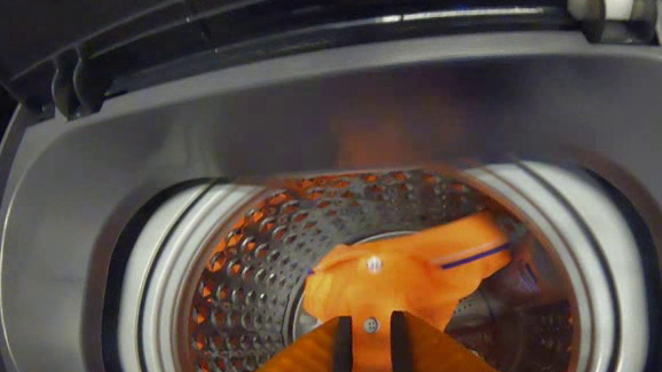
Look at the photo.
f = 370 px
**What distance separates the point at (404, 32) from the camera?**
107 millimeters

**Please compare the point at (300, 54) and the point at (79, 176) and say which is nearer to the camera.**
the point at (300, 54)

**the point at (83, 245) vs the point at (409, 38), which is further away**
the point at (83, 245)

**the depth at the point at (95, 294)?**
171 millimeters

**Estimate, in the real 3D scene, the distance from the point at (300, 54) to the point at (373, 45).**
25 millimeters

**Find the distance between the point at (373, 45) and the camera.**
108 millimeters

